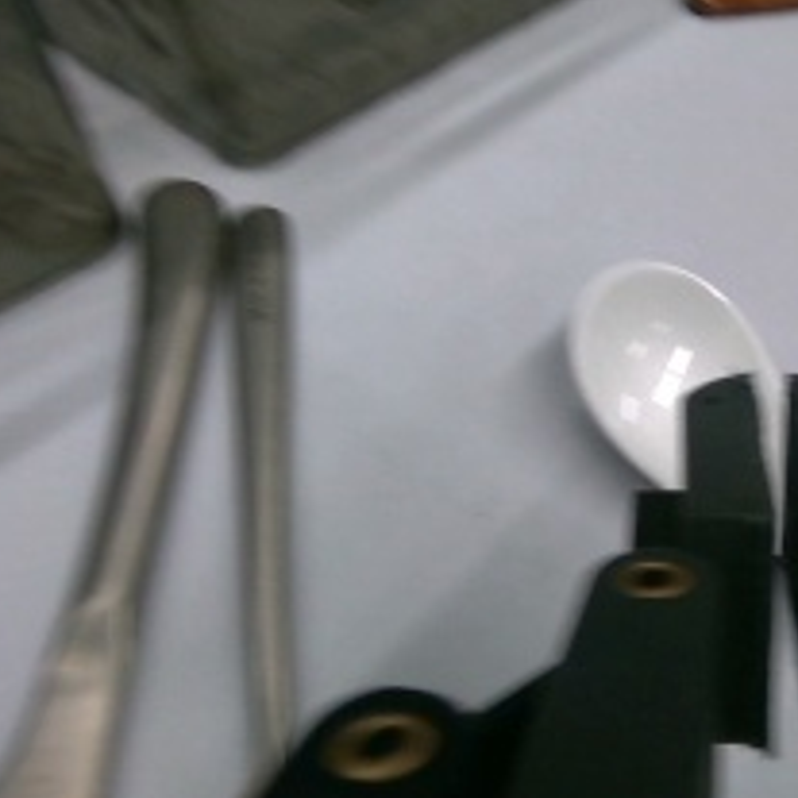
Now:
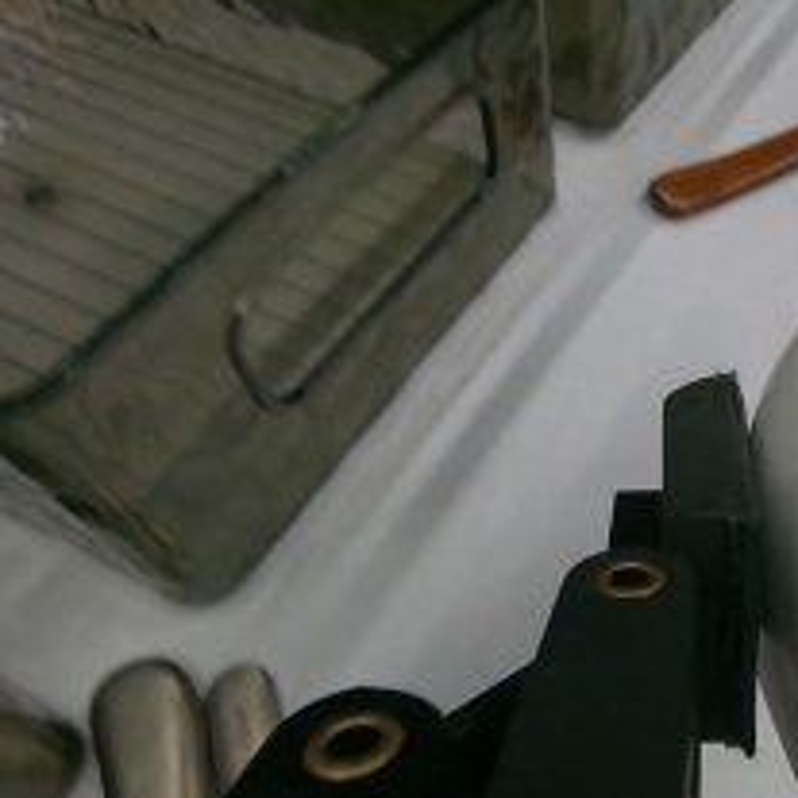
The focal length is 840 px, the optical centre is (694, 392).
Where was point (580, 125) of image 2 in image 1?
out of view
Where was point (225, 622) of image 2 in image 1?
[259, 182]
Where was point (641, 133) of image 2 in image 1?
out of view
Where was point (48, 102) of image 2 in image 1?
out of view
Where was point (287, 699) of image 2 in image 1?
[293, 245]
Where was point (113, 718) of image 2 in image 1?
[148, 212]
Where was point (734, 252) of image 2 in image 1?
[751, 51]
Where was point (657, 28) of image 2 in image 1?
out of view
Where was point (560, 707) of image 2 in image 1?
on the gripper
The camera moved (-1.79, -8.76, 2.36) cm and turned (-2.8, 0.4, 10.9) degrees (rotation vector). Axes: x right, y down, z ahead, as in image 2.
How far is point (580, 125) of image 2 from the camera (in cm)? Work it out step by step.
Same point in image 1: out of view, so can't triangulate
Depth by eye ≈ 27.2 cm
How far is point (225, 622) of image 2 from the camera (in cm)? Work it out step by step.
Same point in image 1: (259, 182)
Lens distortion: small
Without the rotation = (259, 182) rotated by (2.8, -0.4, -10.9) degrees = (210, 226)
Disparity in y = 226 - 622 = -396 px
Pixels from centre = 226 - 392 = -166 px
Depth = (focal length * move down - pixels from centre * move ahead) / disparity = (840 * (-8.76) - (-166) * 2.36) / (-396) = (-7358.4 - (-391.76)) / (-396) = -6966.64 / (-396) = 17.6 cm
